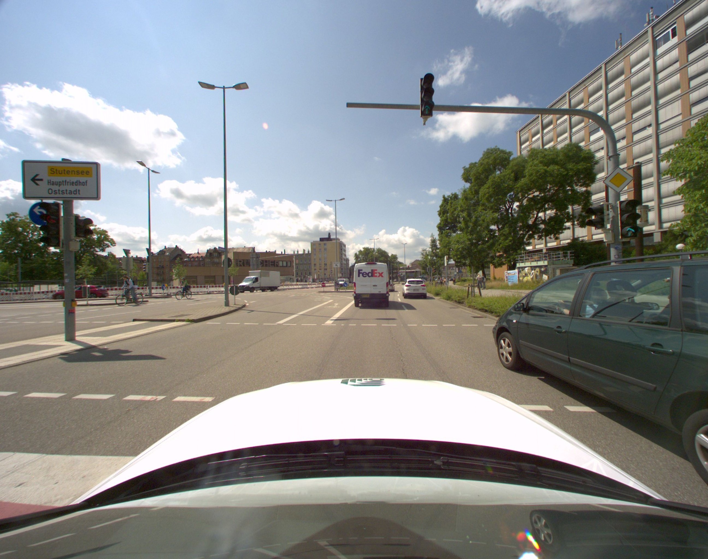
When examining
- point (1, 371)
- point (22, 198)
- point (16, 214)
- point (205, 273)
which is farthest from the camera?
point (16, 214)

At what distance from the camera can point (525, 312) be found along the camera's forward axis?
384cm

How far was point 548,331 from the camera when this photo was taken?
347 cm

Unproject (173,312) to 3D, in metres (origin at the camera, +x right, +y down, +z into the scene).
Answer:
(-8.30, 1.53, 11.83)

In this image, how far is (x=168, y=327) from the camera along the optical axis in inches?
338

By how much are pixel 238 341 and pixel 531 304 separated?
20.7 ft

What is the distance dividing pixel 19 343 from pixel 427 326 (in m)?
10.7

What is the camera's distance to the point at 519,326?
4.15 metres

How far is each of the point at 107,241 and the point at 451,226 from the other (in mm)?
89606

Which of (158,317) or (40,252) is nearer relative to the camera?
(158,317)

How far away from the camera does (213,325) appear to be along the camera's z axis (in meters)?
9.19

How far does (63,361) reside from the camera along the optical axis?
16.4ft

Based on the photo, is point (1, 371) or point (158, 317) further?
point (158, 317)

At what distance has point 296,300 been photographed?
2068 centimetres

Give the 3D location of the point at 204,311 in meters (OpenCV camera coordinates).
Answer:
(-7.21, 1.53, 12.40)

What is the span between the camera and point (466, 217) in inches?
587

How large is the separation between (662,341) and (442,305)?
14.2m

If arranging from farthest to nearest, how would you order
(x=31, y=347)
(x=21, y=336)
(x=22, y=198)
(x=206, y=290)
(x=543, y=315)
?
(x=206, y=290)
(x=21, y=336)
(x=22, y=198)
(x=31, y=347)
(x=543, y=315)

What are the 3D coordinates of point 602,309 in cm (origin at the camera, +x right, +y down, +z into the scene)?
(256, 33, 279)

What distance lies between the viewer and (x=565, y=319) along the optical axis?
3.29 metres

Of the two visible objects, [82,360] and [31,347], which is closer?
[82,360]

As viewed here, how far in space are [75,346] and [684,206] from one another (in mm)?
16315

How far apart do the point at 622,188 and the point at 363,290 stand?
34.4 feet
